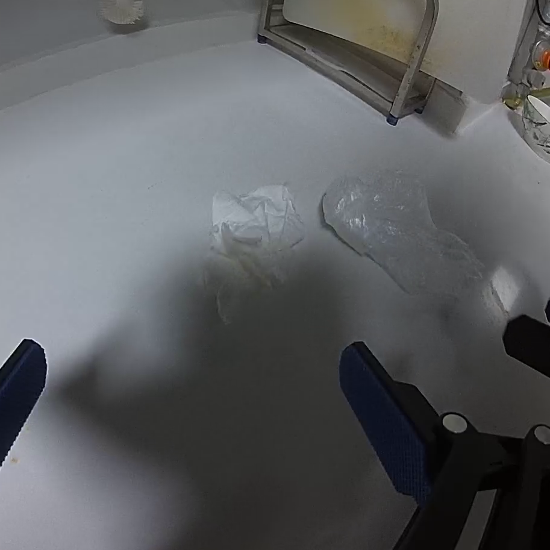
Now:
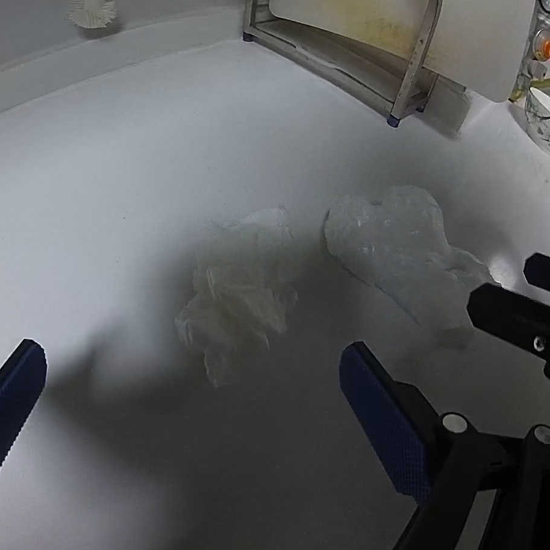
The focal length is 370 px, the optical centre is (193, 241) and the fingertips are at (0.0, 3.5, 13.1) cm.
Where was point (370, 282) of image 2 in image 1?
[361, 252]
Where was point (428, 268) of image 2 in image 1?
[413, 240]
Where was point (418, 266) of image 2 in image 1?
[405, 238]
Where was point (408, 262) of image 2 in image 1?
[395, 233]
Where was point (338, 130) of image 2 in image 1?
[341, 127]
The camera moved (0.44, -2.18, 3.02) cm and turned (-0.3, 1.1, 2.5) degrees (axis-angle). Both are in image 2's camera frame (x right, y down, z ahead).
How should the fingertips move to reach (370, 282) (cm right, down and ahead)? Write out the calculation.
Match in image 1: (361, 252)
Lens distortion: too large to triangulate
Estimated depth ~ 19.5 cm
Right of the camera ~ 10.2 cm
Down from the camera ~ 2.4 cm
Offset = (right, down, depth) - fingertips = (10.2, 2.4, 19.5) - (0.0, 3.5, 13.1) = (10.2, -1.1, 6.4) cm
Is that point where the fingertips would close? no
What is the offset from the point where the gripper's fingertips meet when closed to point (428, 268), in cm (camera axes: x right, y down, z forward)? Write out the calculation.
Match in image 1: (413, 240)
Lens distortion: too large to triangulate
Estimated depth ~ 17.3 cm
Right of the camera ~ 12.9 cm
Down from the camera ~ 1.5 cm
Offset = (right, down, depth) - fingertips = (12.9, 1.5, 17.3) - (0.0, 3.5, 13.1) = (12.9, -2.0, 4.2) cm
Is that point where the fingertips would close? no
